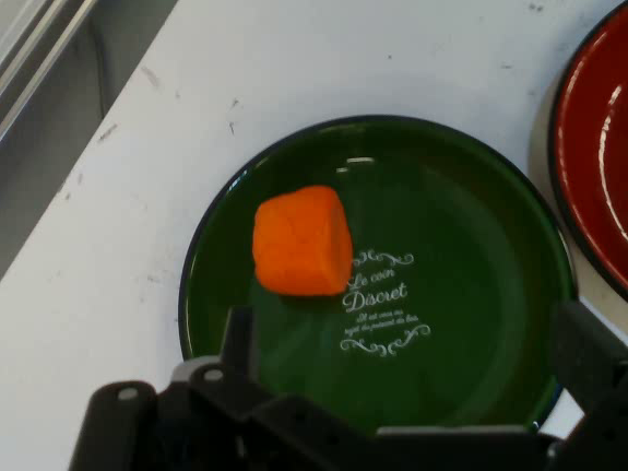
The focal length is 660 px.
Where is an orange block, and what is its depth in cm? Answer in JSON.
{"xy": [304, 239], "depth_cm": 36.7}
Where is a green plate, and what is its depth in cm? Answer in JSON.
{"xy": [474, 219], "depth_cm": 40.0}
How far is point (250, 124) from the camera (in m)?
0.47
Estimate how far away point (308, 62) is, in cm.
48.0
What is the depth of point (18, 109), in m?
0.59
